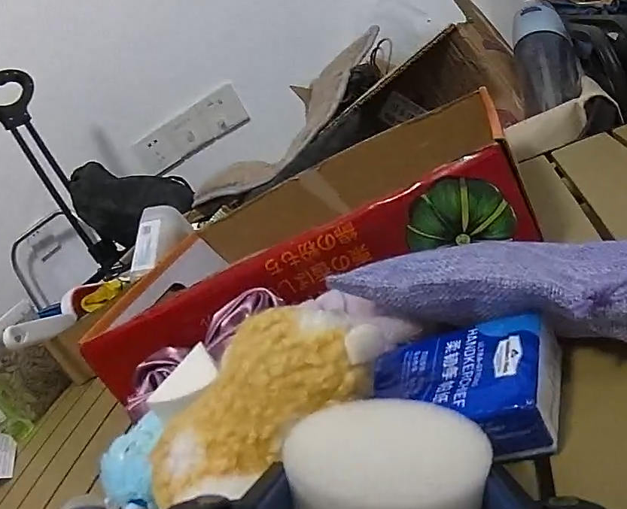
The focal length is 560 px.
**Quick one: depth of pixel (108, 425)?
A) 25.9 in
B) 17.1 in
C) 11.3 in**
B

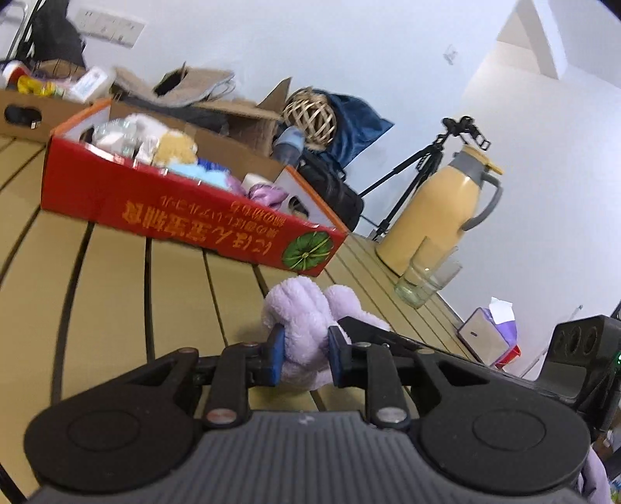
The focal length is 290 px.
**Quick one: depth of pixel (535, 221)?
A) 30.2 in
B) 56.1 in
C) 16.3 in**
B

